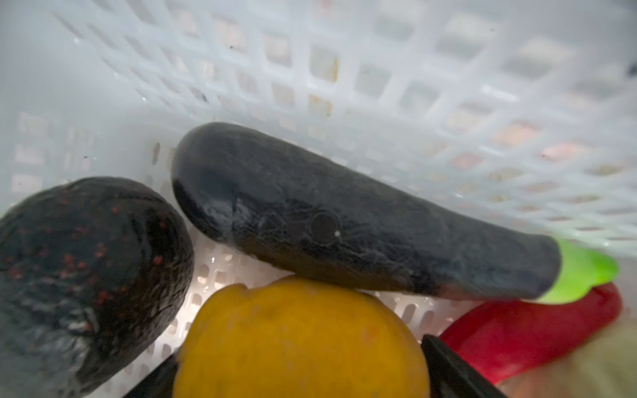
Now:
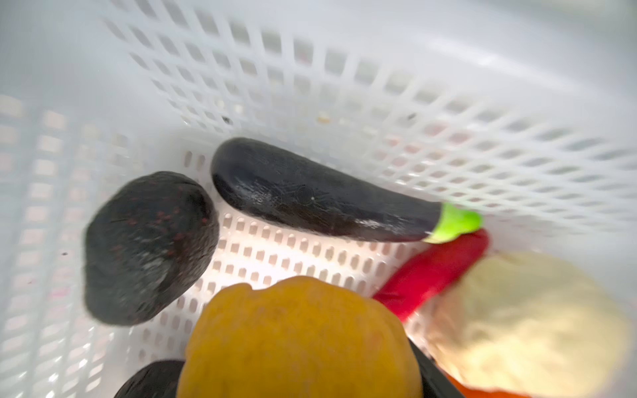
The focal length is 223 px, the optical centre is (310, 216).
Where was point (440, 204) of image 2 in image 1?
[549, 242]
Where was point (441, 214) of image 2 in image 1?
[560, 264]
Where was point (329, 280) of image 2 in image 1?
hidden
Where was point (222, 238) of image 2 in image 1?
[201, 268]
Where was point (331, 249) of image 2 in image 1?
hidden
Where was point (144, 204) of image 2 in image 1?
[40, 241]
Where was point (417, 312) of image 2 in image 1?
hidden
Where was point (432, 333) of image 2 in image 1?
out of view
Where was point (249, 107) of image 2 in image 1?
[222, 64]
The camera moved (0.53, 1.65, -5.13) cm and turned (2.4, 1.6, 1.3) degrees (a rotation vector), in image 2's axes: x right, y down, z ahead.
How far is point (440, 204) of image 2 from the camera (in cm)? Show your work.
In image 1: (549, 242)
Lens distortion: small
Corrected for the turn = (549, 242) rotated by (-2.4, -1.6, -1.3) degrees = (538, 245)
Disparity in x = 538 - 440 = 98 px
Pixels from centre = 538 - 310 = 228 px
Depth = (focal length · move right - pixels from centre · move ahead) / disparity = (223 · 0.53 - 228 · (-5.13)) / 98 = (118.19 - (-1169.64)) / 98 = 1287.83 / 98 = 13.1 cm
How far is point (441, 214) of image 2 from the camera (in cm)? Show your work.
In image 1: (560, 264)
Lens distortion: small
Corrected for the turn = (560, 264) rotated by (-2.4, -1.6, -1.3) degrees = (550, 267)
Disparity in x = 550 - 441 = 109 px
Pixels from centre = 550 - 310 = 240 px
Depth = (focal length · move right - pixels from centre · move ahead) / disparity = (223 · 0.53 - 240 · (-5.13)) / 109 = (118.19 - (-1231.2)) / 109 = 1349.39 / 109 = 12.4 cm
